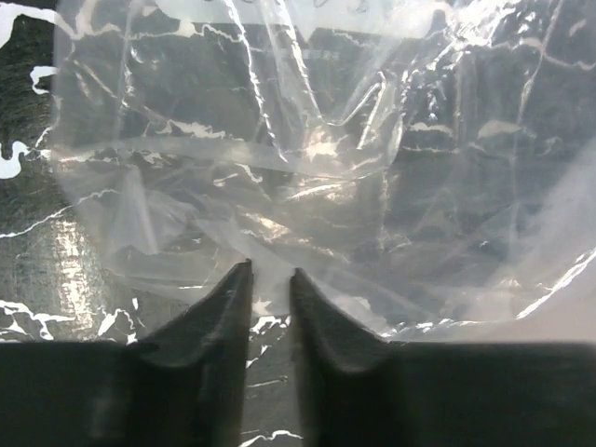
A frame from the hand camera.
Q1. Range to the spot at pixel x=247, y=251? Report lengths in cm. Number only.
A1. 19.7

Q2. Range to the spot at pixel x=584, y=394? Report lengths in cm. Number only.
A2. 3.3

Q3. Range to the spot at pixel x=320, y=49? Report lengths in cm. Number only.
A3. 18.1

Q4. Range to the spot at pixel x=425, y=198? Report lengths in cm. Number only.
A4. 22.1

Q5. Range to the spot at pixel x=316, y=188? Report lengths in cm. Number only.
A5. 20.0

